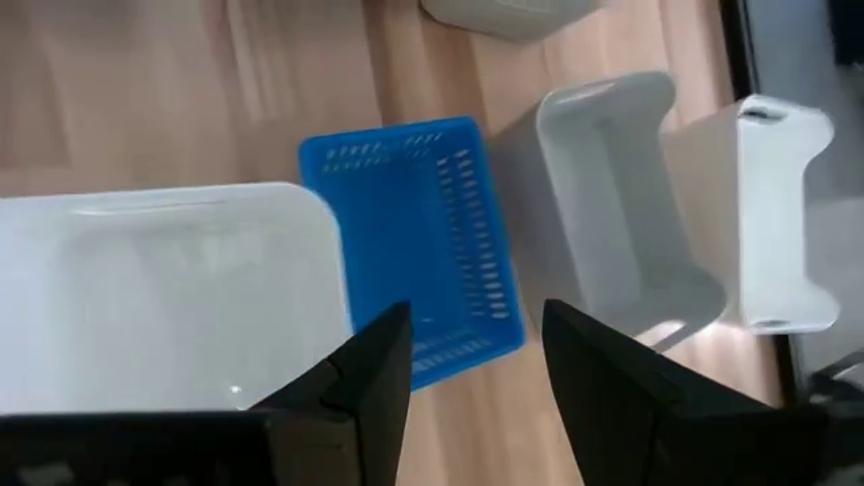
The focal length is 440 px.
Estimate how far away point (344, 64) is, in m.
0.315
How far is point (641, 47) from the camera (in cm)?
44.1
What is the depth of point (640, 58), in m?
0.439
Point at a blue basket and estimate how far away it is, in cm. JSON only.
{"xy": [400, 177], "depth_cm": 32.3}
